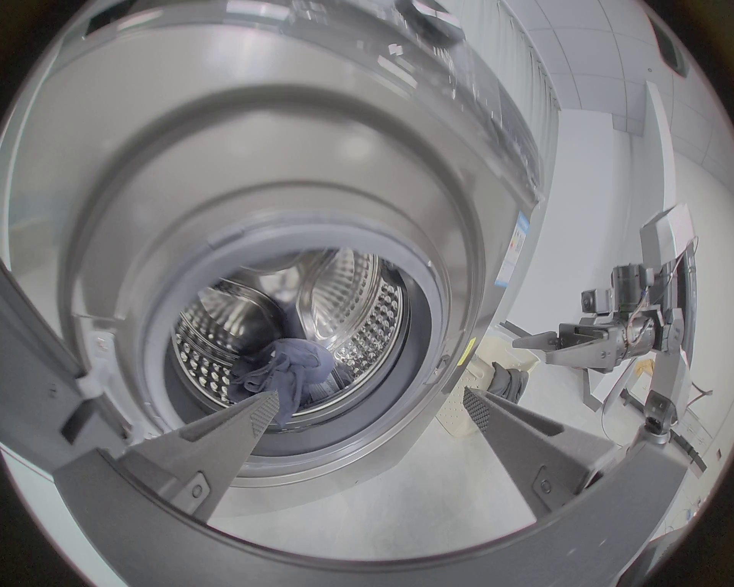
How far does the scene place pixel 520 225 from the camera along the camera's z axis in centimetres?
23.6

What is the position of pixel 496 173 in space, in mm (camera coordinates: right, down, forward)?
(135, -123, 165)

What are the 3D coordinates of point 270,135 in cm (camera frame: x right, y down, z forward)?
(-5.2, -8.5, 8.4)

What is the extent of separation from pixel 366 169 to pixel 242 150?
0.076 meters

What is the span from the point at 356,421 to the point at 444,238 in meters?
0.292

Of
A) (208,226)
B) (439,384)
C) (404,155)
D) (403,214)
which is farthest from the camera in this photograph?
(439,384)

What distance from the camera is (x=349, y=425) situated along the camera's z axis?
279 mm

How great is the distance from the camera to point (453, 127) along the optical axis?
119mm

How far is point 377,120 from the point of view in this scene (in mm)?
101

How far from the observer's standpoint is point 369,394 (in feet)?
1.033

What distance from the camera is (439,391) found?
0.328 metres

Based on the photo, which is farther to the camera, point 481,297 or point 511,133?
point 481,297

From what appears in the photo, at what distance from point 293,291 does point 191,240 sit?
0.351 m

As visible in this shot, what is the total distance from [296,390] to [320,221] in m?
0.298

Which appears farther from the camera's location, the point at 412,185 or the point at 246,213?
the point at 412,185

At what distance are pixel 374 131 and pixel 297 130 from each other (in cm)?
4.9

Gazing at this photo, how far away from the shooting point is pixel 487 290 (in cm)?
25.5

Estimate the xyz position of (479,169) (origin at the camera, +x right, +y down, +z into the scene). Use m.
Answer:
(0.106, -0.114, 0.152)

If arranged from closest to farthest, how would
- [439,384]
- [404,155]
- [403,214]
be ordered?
[404,155]
[403,214]
[439,384]

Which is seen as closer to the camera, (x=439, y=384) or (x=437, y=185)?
(x=437, y=185)

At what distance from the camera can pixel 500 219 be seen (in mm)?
202

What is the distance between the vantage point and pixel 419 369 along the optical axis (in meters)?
0.260

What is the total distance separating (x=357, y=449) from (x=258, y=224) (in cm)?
35.4
